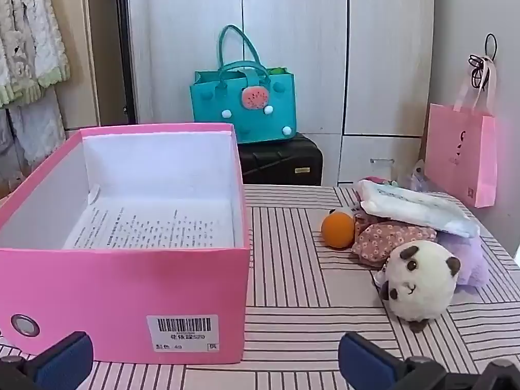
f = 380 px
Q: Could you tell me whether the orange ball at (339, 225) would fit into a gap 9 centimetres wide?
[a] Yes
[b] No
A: [a] Yes
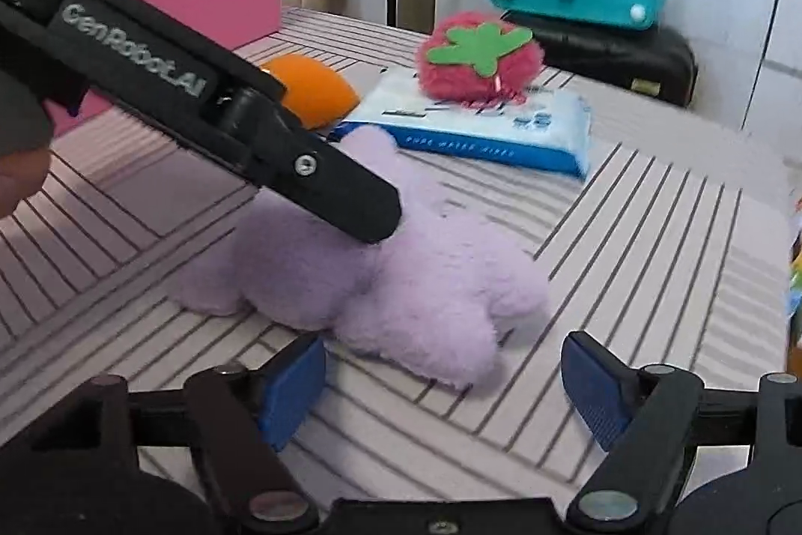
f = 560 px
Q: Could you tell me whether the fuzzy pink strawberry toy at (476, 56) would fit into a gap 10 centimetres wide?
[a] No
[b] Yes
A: [b] Yes
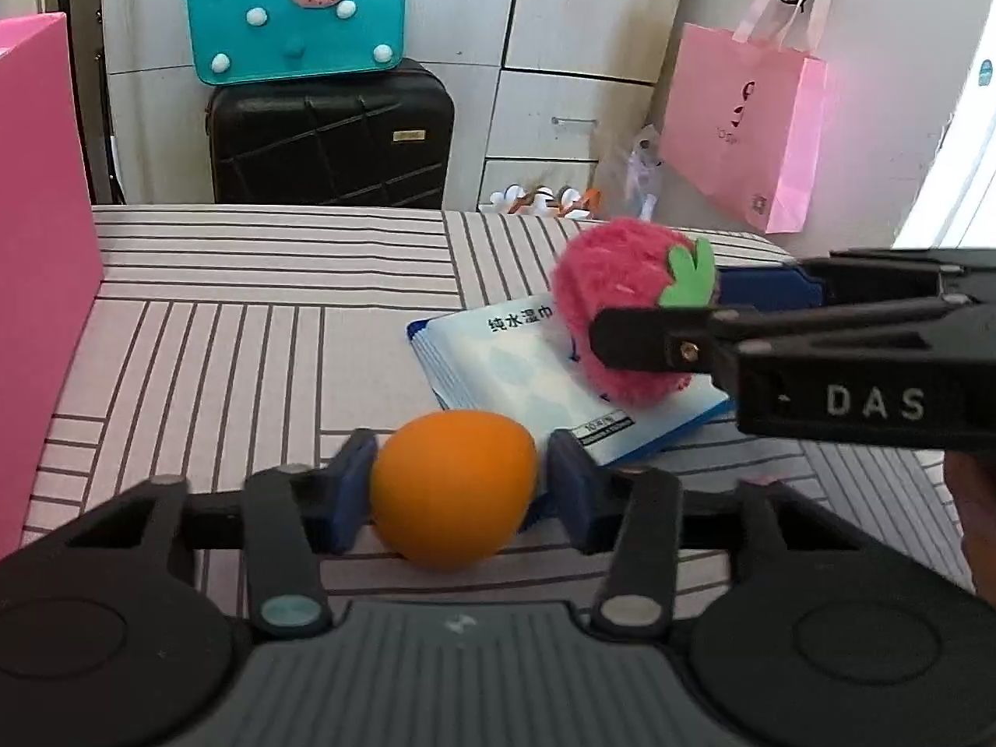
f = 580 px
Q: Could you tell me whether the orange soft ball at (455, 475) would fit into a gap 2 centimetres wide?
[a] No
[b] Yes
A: [a] No
